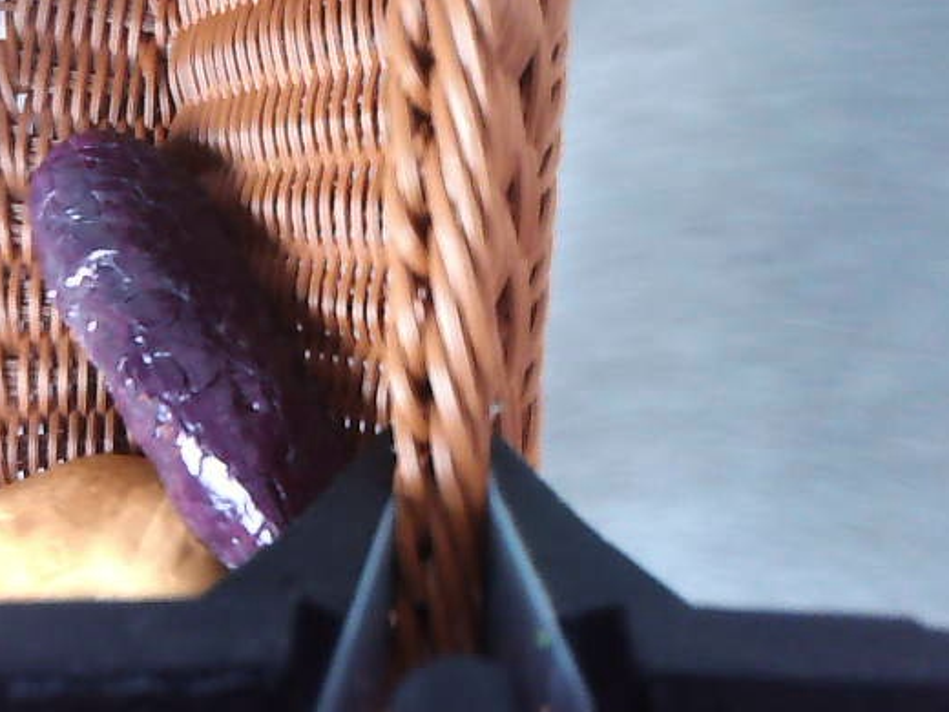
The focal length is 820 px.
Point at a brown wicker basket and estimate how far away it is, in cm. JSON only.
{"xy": [334, 24], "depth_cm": 19.7}
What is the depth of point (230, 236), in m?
0.22
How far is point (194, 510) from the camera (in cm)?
16.4
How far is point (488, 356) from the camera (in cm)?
10.7
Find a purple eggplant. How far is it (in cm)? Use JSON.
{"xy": [139, 260], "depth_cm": 18.6}
